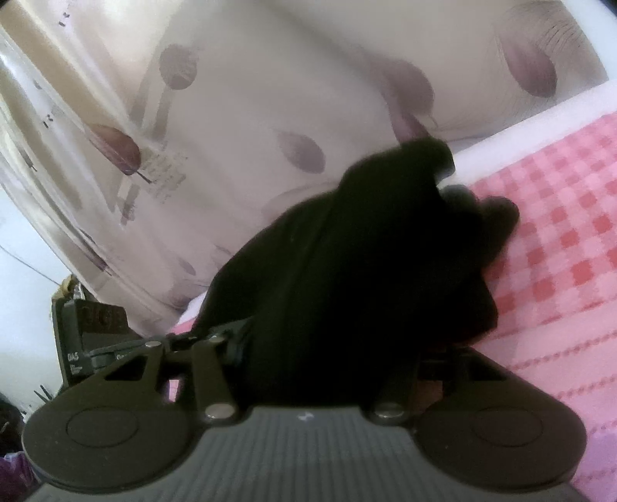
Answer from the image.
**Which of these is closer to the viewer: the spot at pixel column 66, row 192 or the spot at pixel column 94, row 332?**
The spot at pixel column 94, row 332.

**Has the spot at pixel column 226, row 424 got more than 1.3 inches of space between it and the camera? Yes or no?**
Yes.

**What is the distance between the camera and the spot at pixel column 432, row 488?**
Approx. 1.3 inches.

